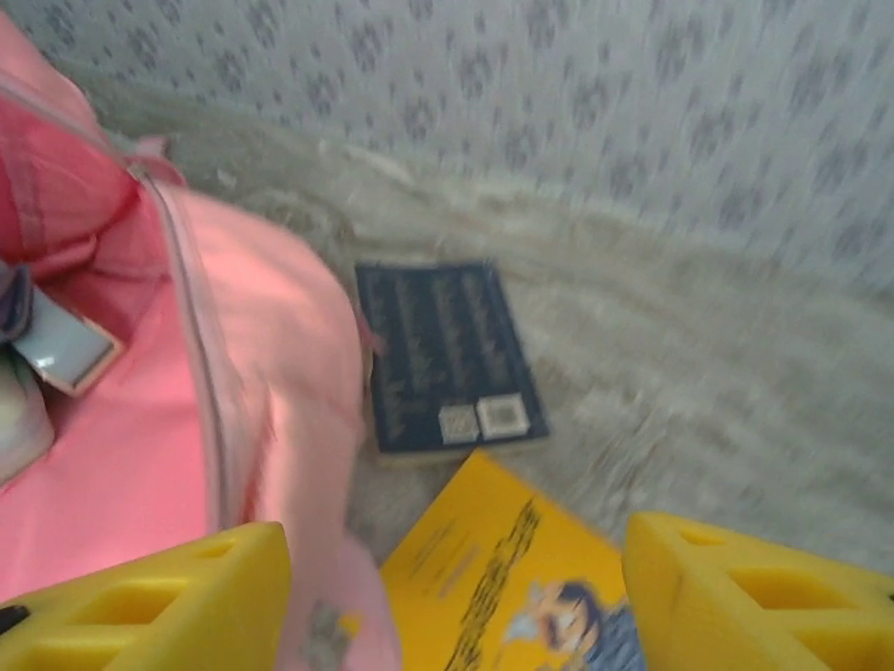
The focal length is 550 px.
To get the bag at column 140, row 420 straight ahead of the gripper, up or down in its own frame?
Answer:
down
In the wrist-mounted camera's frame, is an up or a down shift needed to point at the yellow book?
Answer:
down
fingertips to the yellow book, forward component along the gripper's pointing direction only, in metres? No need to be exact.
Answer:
approx. 0.17 metres
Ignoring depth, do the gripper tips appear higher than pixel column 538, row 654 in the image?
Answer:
yes
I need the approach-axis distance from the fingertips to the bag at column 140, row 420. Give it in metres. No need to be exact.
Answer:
approx. 0.17 metres
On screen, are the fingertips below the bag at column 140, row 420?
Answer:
yes
